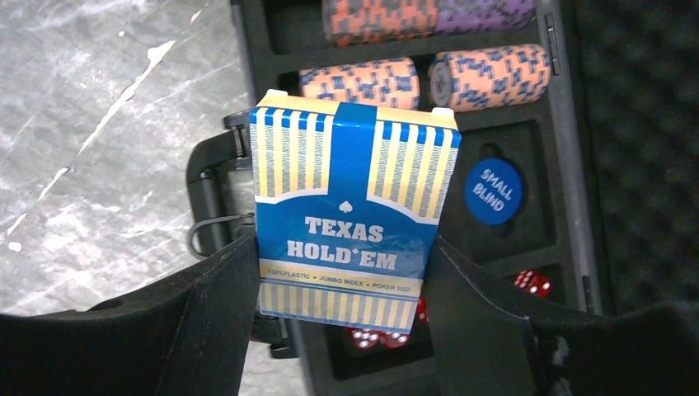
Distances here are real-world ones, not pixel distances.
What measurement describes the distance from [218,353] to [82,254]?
214 millimetres

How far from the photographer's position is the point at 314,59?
0.723ft

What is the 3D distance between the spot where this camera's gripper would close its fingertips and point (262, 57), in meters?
0.132

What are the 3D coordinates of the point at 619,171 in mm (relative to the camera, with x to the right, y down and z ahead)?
(183, -17, 245)

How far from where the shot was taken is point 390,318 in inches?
5.73

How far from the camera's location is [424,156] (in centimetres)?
10.9

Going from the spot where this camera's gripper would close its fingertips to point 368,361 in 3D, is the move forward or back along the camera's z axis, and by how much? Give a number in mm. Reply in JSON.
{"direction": "forward", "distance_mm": 90}

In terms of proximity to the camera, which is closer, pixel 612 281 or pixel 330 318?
pixel 330 318

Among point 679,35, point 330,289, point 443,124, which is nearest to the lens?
point 443,124

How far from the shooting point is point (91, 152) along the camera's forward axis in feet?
0.809

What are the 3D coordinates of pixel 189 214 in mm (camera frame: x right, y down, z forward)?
(-121, 13, 259)

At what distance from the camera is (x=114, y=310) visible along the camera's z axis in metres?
0.070

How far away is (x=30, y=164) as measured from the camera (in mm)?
240

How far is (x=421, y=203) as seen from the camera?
11.8 centimetres

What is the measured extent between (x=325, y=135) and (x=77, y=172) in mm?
229

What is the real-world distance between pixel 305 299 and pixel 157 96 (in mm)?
198

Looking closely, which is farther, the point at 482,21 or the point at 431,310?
the point at 482,21

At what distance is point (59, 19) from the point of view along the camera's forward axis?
24.1cm

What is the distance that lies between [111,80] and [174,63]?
0.044 metres

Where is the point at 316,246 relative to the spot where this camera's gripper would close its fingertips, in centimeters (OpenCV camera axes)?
(-0.8, -0.1, -1.9)

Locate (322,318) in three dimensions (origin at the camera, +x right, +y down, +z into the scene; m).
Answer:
(-0.014, 0.051, 0.149)

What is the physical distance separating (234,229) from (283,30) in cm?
13.6

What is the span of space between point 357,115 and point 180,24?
0.215 meters

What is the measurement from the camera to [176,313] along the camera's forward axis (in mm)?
76

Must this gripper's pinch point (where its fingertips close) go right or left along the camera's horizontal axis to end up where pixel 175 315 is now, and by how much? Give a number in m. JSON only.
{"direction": "left", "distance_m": 0.033}

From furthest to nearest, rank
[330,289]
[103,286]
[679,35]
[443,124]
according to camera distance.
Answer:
1. [103,286]
2. [679,35]
3. [330,289]
4. [443,124]

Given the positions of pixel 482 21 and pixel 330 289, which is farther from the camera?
pixel 482 21
